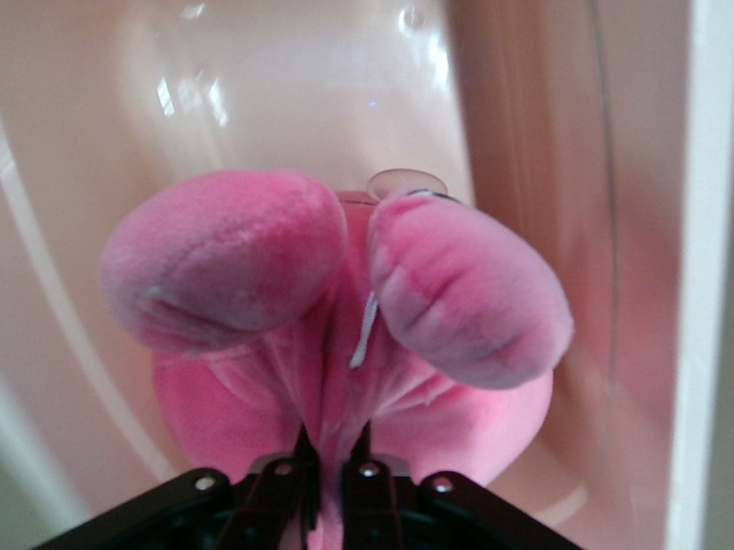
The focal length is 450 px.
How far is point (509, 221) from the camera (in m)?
0.267
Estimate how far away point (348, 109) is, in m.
0.240
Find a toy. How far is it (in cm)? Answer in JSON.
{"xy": [291, 303], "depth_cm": 13.0}
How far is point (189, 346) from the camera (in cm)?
12.9
